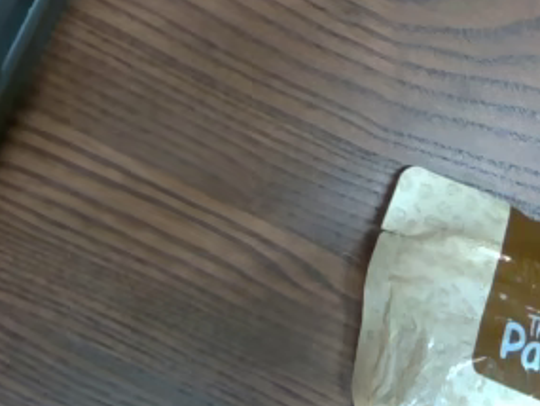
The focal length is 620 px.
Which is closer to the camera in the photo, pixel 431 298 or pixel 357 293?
pixel 431 298

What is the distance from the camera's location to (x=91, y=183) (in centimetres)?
24.1

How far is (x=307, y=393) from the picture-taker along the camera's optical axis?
238mm

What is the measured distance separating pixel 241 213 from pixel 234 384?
0.216 feet

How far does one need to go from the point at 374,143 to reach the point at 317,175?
0.98 inches

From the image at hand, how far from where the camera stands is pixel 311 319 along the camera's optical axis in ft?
0.776

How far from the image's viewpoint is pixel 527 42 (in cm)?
22.6

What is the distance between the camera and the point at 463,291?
0.204m

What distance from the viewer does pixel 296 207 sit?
23.5cm

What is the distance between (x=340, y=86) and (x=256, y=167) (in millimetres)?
44

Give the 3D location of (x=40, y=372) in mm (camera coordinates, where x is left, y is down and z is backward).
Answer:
(85, 64, -245)

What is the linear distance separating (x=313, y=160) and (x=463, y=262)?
2.67 inches

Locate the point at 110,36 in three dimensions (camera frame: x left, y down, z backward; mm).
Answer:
(56, -60, -238)

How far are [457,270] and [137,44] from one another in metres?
0.142

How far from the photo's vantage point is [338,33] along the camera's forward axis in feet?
0.760

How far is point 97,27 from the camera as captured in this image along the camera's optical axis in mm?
239

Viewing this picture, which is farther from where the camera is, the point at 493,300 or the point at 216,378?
the point at 216,378

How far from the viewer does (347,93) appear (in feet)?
0.762

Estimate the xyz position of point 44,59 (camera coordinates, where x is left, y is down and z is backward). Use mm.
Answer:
(80, -51, -240)

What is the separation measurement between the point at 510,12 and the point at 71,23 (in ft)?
0.533
